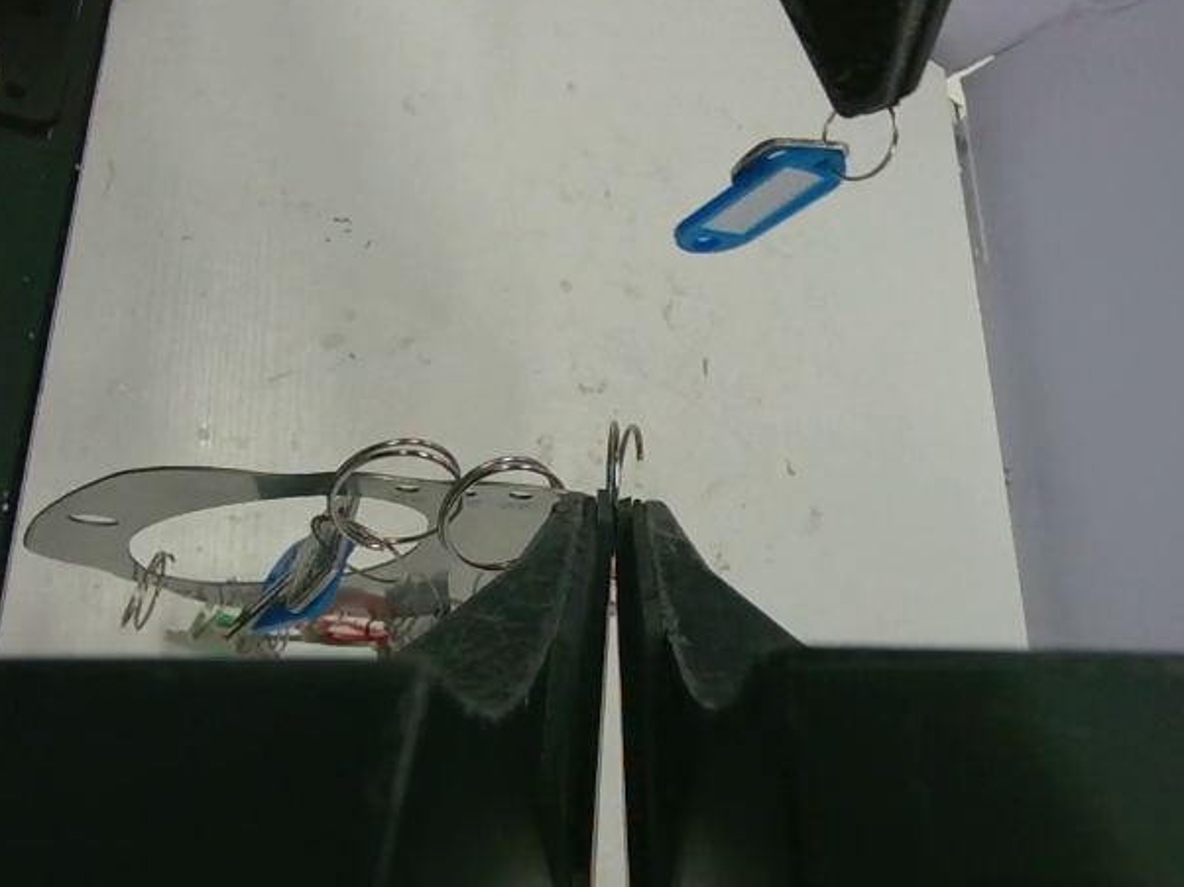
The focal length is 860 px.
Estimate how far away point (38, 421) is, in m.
0.315
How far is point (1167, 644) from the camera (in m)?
0.663
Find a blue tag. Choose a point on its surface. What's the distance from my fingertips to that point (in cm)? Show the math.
Where the fingertips would meet: at (611, 518), depth ≈ 14.9 cm
Blue tag: at (789, 170), depth ≈ 18.8 cm
Forward = object depth − fingertip depth = 18.8 − 14.9 = 3.9 cm
Right of the fingertips ≈ 3.8 cm
Down from the fingertips ≈ -7.2 cm
Straight-line distance = √(forward² + right² + down²) = √(3.9² + 3.8² + (-7.2)²) = 9.0 cm
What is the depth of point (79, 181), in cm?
34.4
